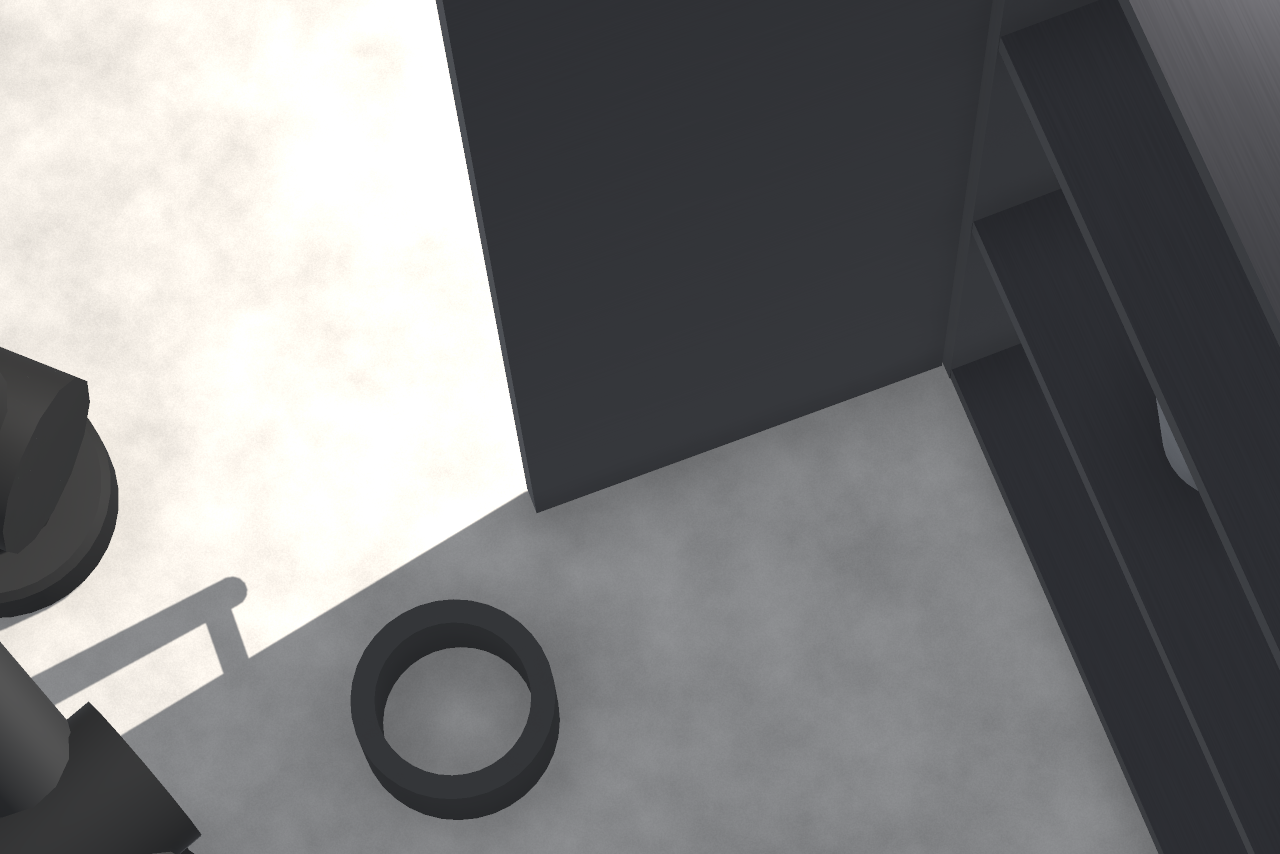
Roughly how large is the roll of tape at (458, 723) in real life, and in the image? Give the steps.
Real span ≈ 10.7 cm
Opposite edges: (428, 603), (482, 816)
Span in pixels = √((482 − 428)² + (816 − 603)²) = 220 px
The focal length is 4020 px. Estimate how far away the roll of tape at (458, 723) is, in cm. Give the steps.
Depth = focal length × real span ÷ span in pixels = 4020 × 10.7 ÷ 220 = 195.5 cm
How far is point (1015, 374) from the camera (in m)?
2.022
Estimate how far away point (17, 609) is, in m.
1.998
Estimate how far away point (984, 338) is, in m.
1.996
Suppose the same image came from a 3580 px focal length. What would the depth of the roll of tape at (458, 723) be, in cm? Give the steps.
Depth = focal length × real span ÷ span in pixels = 3580 × 10.7 ÷ 220 = 174.1 cm
